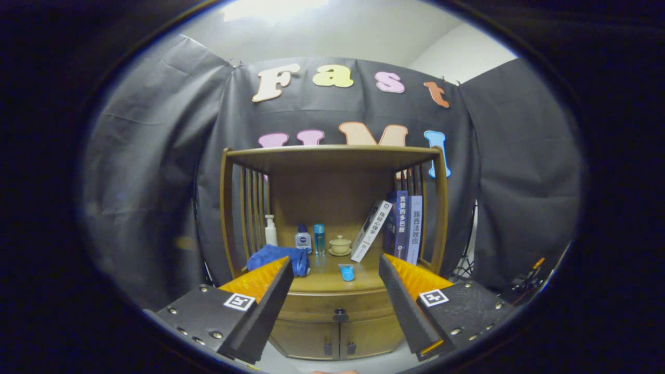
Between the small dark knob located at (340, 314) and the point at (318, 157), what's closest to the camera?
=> the small dark knob located at (340, 314)
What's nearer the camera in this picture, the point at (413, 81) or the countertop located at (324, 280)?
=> the countertop located at (324, 280)
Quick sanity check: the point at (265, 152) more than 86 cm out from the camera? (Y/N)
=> N
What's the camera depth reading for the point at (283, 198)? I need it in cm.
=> approximately 68 cm
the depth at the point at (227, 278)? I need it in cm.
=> approximately 63 cm
